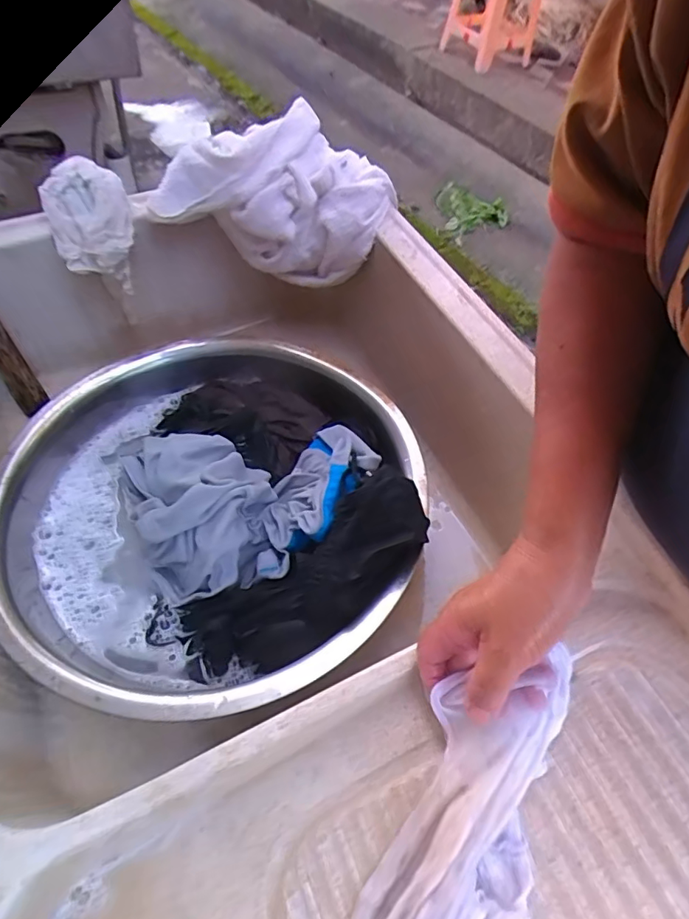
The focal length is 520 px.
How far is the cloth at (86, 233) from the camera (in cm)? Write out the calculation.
Edge pixels: (82, 156), (128, 293)
True size ≈ 15.4 cm
Size in pixels = √((128 − 82)² + (293 − 156)²) = 145 px
Distance from the camera = focal length × true size ÷ size in pixels = 520 × 15.4 ÷ 145 = 55.2 cm
